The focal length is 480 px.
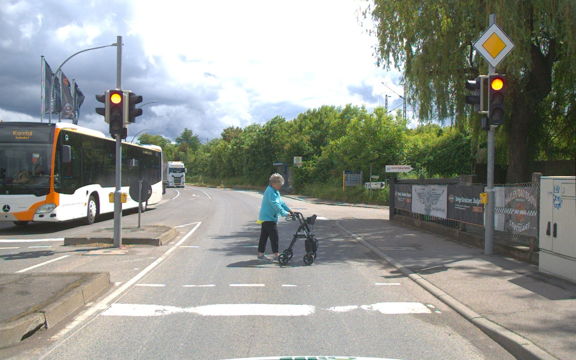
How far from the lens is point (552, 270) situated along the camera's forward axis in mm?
7053

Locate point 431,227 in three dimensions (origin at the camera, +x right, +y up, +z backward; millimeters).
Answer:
(3808, -1323, -13269)

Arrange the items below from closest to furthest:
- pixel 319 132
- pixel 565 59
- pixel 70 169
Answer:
pixel 70 169 → pixel 565 59 → pixel 319 132

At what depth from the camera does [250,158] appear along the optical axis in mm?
72673

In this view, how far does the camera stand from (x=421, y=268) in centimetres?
795

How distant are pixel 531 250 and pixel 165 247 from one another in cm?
710

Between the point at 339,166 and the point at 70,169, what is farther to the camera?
the point at 339,166

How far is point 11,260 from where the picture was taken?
8778 millimetres

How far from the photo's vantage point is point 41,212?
13.2m

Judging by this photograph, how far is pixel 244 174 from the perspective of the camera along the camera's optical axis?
2988 inches

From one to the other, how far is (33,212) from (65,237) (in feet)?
4.96

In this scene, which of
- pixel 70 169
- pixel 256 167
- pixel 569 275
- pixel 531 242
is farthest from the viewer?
pixel 256 167

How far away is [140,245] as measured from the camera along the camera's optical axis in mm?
10343

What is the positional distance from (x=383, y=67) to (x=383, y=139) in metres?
19.9

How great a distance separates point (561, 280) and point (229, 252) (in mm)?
6001

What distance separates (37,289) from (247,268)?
132 inches

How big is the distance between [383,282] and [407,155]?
32140 mm

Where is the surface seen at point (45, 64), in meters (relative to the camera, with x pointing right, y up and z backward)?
(-14.36, 6.20, -28.12)

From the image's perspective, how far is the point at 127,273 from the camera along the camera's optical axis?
7691 mm

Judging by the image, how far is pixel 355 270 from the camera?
8.00m

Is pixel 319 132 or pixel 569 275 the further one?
pixel 319 132

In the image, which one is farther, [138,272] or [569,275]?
[138,272]

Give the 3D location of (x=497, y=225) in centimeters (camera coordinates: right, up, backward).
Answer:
(398, -90, -941)
